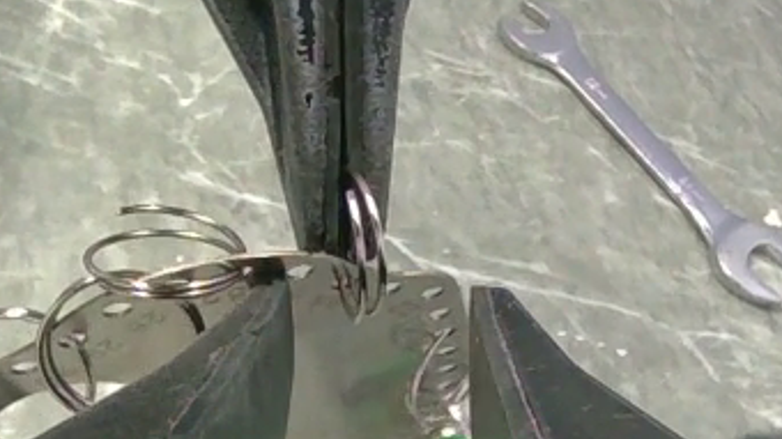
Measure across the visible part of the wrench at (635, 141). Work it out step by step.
Real span ≈ 19.5 cm
Edges: (511, 16), (751, 257)
Span in the image = √((751 − 511)² + (257 − 16)²) = 340 px
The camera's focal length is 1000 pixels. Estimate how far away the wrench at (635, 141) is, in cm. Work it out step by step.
Depth = focal length × real span / span in the image = 1000 × 19.5 / 340 = 57.4 cm
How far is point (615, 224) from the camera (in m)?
0.520
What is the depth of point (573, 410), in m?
0.093
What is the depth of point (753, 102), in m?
0.601
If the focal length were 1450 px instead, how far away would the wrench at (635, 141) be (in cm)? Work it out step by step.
Depth = focal length × real span / span in the image = 1450 × 19.5 / 340 = 83.2 cm
